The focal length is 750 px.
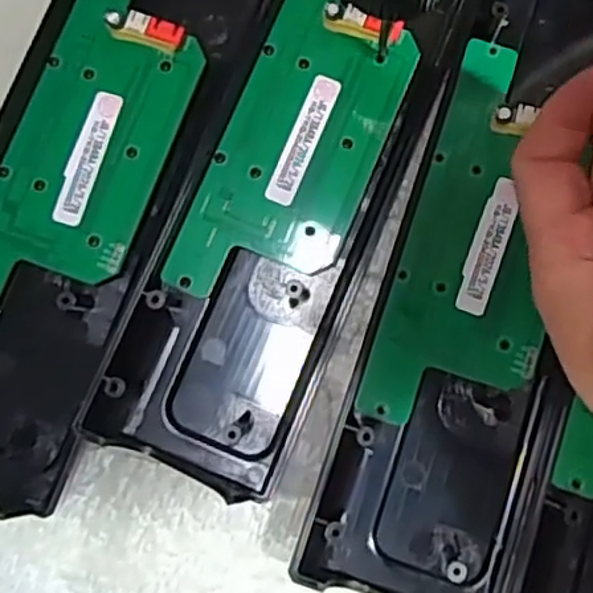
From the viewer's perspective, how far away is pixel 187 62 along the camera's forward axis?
27.2cm

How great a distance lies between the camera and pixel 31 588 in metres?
0.28

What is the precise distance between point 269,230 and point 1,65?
0.12 metres

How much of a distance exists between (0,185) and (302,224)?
0.11 metres

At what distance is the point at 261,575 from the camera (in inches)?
10.73

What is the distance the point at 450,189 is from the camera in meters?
0.26

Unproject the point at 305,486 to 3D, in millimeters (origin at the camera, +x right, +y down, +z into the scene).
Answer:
(4, 64, 273)

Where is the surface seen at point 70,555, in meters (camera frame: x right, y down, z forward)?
(-0.075, 0.086, 0.278)

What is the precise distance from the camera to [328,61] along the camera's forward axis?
10.50 inches

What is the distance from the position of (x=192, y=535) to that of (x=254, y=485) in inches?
1.10

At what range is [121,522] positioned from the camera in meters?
0.28

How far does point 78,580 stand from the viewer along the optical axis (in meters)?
0.28

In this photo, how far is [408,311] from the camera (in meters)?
0.26

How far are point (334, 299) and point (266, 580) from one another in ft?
0.32

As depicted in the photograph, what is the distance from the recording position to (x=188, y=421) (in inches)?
10.76

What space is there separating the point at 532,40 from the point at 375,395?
144mm

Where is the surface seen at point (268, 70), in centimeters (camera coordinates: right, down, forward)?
(-1.0, -8.3, 26.8)

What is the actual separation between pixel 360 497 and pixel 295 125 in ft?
0.43
